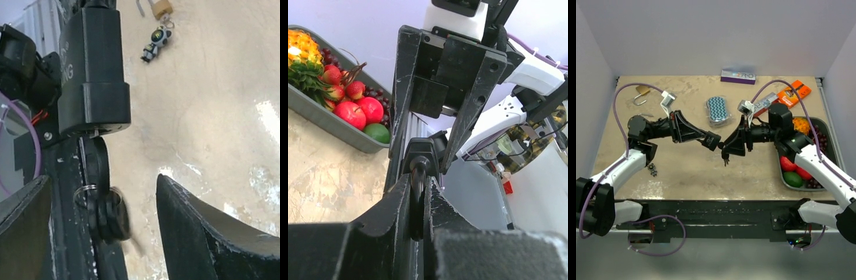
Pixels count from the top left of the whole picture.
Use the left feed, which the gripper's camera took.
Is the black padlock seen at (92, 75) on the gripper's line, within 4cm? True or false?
false

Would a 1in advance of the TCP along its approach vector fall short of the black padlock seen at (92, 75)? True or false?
false

